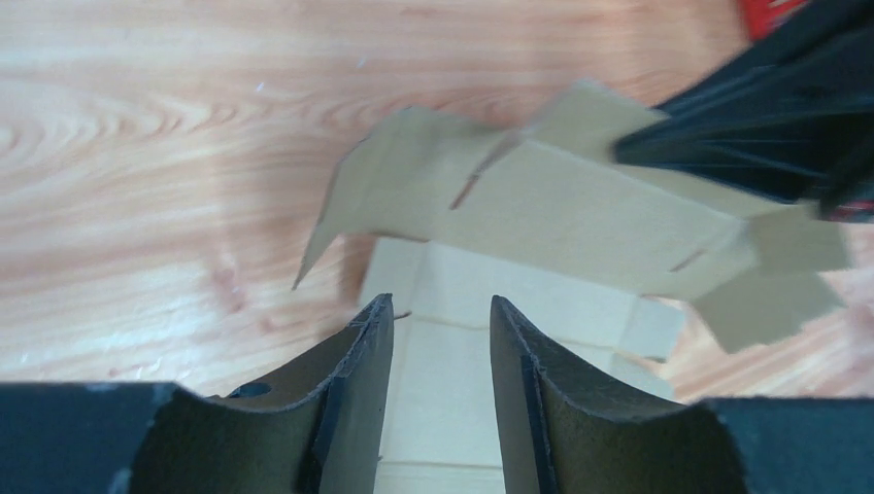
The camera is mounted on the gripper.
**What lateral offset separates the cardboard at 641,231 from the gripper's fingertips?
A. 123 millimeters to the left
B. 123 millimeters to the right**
B

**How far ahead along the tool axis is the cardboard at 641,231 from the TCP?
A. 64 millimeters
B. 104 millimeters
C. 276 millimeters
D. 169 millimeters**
B

